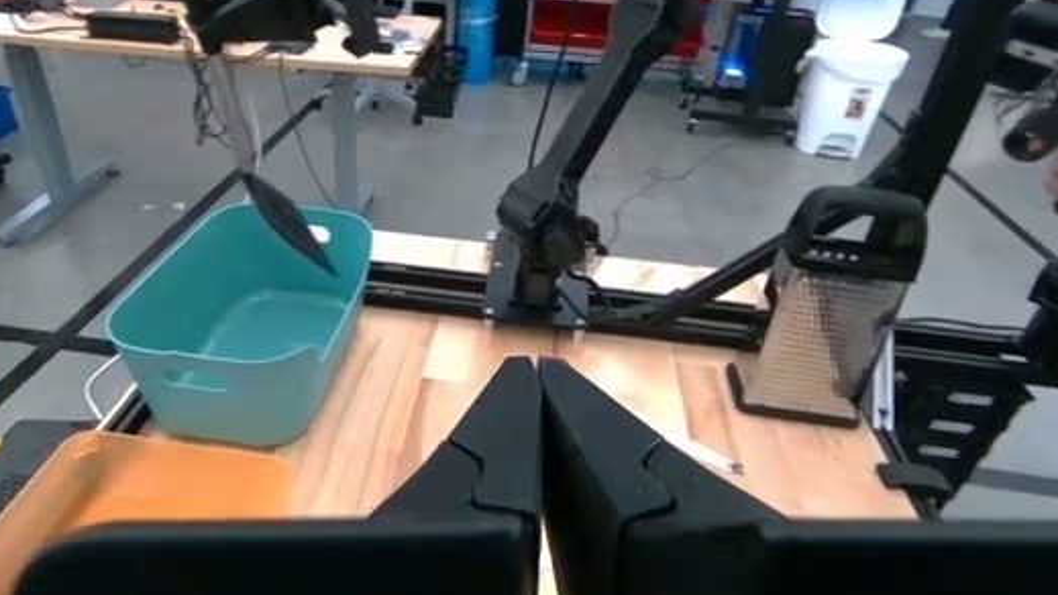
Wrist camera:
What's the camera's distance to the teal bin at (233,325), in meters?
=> around 0.757 m
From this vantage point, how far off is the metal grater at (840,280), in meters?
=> around 0.611 m
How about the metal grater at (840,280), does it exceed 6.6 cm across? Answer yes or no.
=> yes
